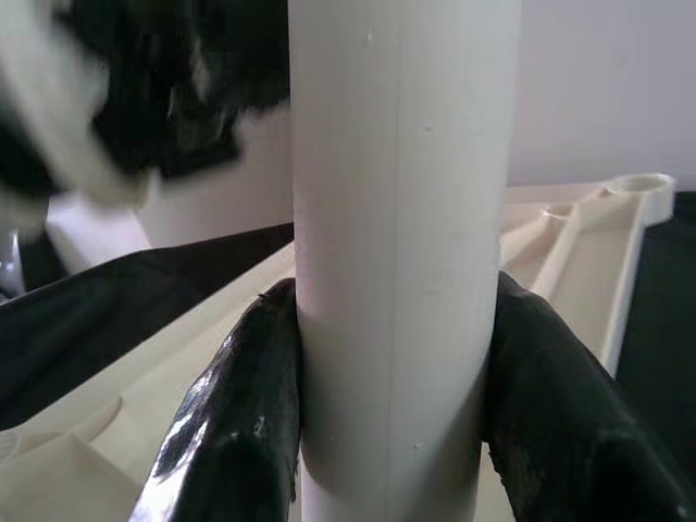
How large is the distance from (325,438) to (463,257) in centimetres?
3.9

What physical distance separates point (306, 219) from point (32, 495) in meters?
0.311

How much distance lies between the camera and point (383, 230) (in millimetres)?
64

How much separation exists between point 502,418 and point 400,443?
0.054 ft

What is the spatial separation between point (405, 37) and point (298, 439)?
6.5cm

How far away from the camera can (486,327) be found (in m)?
0.072

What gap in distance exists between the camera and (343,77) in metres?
0.062

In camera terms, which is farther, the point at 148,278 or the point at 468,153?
the point at 148,278

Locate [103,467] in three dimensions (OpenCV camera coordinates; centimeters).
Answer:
(-15.8, 13.8, 28.2)

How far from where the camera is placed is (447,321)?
67mm

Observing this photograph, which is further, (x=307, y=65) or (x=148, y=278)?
(x=148, y=278)

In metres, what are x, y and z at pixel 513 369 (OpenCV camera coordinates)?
(0.026, 0.018, 0.067)

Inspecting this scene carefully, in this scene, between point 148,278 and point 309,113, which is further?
point 148,278

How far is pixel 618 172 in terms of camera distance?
1.580 ft

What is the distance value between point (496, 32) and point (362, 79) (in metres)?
0.020

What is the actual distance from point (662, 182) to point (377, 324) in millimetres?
515

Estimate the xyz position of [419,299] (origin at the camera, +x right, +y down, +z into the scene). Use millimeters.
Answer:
(11, 7, 66)

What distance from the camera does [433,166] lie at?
0.063m

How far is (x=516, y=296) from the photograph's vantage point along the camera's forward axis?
7.7cm

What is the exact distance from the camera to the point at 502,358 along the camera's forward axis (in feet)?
0.232

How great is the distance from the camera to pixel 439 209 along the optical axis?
64mm
